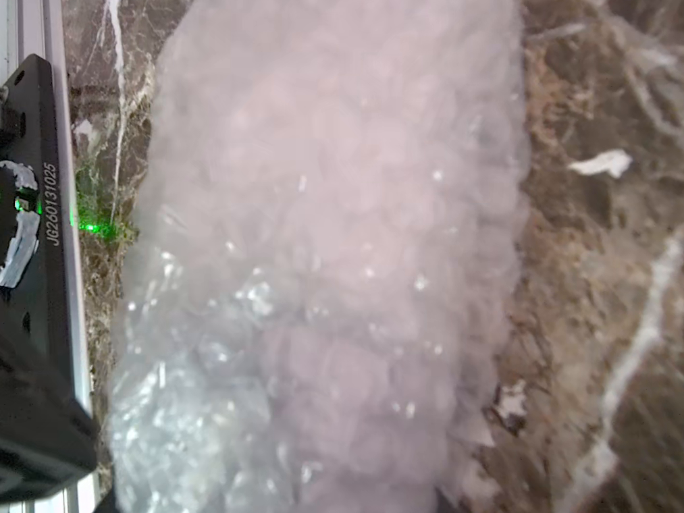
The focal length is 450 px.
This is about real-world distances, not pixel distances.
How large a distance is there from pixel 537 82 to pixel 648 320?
2.17 inches

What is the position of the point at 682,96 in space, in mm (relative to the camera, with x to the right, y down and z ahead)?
(68, -31, 105)

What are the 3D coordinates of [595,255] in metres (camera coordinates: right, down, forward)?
(0.052, 0.000, 0.106)

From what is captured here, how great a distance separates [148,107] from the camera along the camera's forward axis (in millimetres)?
188

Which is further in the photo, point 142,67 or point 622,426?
point 142,67

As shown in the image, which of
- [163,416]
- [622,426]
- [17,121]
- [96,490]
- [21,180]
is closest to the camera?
[163,416]

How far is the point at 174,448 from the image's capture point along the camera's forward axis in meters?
0.076

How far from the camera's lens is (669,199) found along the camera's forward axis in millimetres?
103

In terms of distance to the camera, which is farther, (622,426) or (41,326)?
(41,326)

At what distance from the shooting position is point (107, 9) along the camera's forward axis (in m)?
0.220

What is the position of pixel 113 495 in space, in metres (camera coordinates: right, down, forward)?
(-0.044, 0.043, 0.083)

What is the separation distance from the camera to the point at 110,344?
0.170 m

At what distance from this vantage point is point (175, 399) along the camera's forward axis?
0.260 ft

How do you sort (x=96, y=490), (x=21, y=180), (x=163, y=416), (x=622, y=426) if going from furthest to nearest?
(x=21, y=180)
(x=96, y=490)
(x=622, y=426)
(x=163, y=416)

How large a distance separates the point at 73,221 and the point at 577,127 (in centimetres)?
20.0

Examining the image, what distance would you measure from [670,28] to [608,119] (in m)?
0.021

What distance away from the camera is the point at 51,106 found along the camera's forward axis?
223 millimetres

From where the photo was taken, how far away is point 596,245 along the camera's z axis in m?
0.106

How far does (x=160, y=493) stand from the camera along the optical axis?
7.3 centimetres

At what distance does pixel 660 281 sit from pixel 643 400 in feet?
0.072

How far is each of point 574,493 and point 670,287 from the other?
0.042 metres

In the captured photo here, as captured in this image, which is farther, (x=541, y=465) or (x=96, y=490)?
(x=96, y=490)
